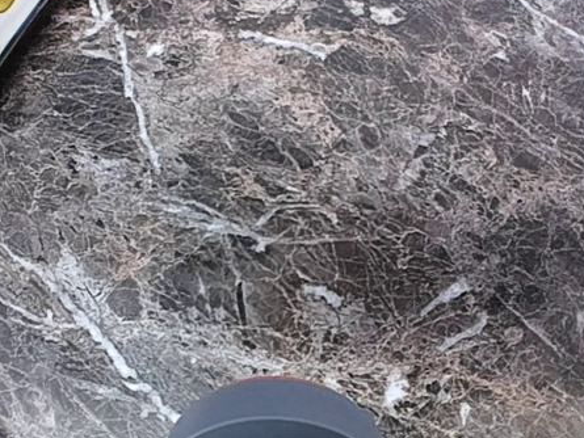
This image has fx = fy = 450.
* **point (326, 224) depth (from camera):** 177 millimeters
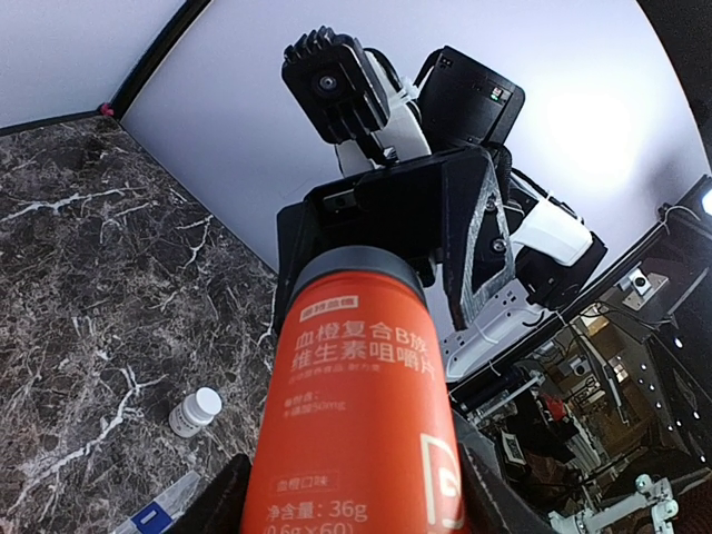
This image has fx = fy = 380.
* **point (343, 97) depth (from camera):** 164 millimeters
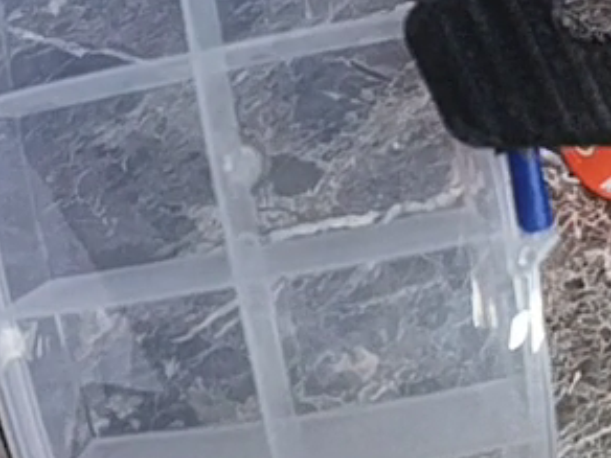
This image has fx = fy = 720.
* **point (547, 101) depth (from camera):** 65 millimeters
